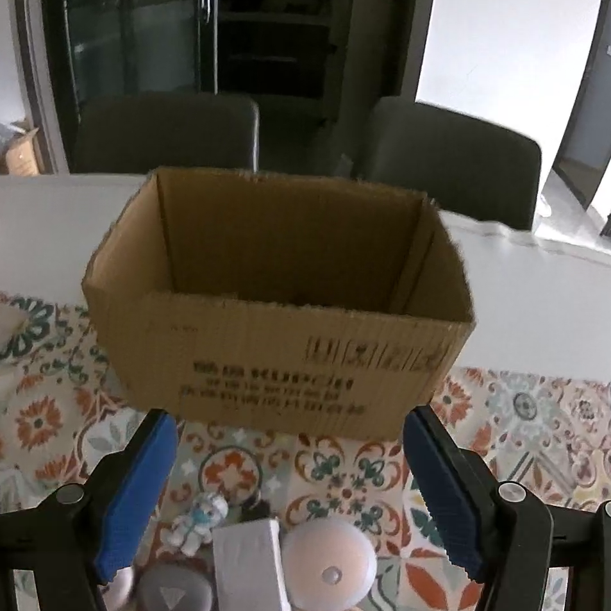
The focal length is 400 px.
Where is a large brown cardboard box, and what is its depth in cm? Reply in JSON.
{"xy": [234, 267], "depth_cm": 37.2}
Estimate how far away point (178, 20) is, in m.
1.12
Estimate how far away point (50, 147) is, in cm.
145.1
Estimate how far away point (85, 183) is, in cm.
58.8
